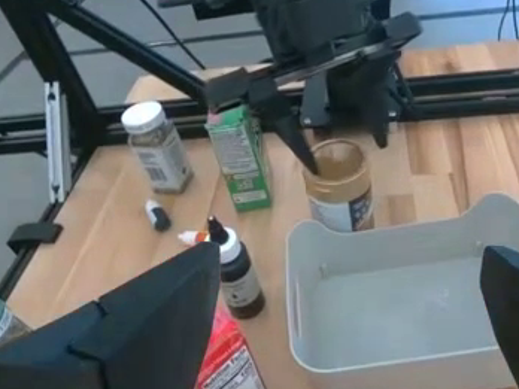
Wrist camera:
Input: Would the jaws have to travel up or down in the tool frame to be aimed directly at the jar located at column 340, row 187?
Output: down
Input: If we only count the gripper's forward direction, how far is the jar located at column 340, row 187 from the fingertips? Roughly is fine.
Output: approximately 11in
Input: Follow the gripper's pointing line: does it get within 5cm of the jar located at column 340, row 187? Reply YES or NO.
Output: NO
